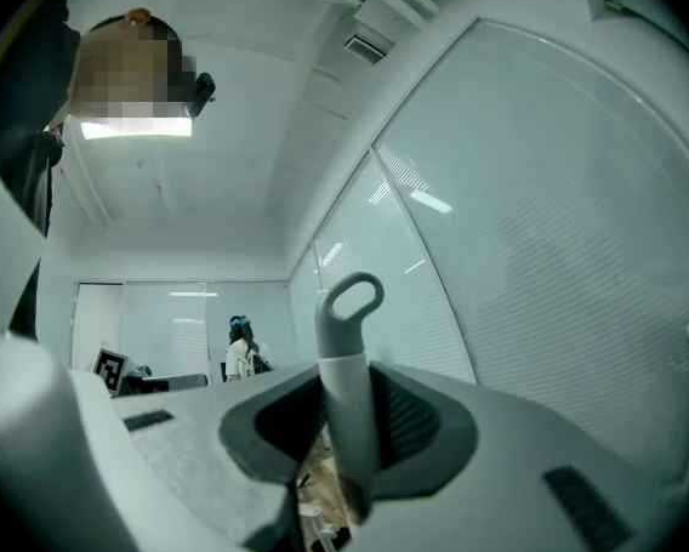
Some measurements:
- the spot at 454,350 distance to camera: 0.69 meters.
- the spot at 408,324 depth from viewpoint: 0.92 meters.
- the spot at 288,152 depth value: 2.08 meters.
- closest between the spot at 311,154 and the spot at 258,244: The spot at 311,154.
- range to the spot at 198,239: 2.35 meters.
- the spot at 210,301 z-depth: 2.14 meters.
